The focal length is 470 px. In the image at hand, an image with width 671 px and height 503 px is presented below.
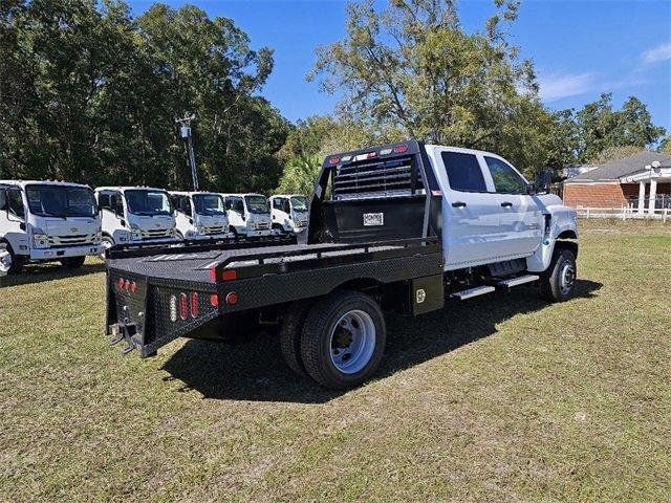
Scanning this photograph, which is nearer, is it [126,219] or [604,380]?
[604,380]

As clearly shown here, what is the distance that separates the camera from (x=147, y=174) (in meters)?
31.4

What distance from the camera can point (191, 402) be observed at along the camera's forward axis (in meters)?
3.81

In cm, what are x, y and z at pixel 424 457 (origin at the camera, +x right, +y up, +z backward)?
(56, -129, -296)

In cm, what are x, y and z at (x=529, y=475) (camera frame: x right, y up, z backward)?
(114, -131, -276)

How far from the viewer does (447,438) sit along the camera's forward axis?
125 inches

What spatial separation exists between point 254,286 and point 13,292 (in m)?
7.43

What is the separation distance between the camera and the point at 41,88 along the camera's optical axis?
24.7 metres

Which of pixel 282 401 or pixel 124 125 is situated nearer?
pixel 282 401

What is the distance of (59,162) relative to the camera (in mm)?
27188

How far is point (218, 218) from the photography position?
57.7 feet

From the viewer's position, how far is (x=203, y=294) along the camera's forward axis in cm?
326

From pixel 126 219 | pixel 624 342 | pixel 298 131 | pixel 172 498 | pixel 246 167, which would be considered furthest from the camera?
pixel 298 131

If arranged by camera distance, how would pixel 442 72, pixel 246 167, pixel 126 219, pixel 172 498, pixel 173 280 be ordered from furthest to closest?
1. pixel 246 167
2. pixel 442 72
3. pixel 126 219
4. pixel 173 280
5. pixel 172 498

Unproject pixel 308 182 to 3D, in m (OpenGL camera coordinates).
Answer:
(-1.71, 4.39, -30.25)

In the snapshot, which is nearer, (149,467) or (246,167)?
(149,467)

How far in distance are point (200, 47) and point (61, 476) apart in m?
36.3

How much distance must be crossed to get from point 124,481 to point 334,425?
4.53 ft

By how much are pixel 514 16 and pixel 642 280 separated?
2179cm

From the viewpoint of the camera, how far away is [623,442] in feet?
10.1

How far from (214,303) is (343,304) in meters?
1.12

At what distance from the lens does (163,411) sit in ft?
12.0

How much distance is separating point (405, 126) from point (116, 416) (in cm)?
2448
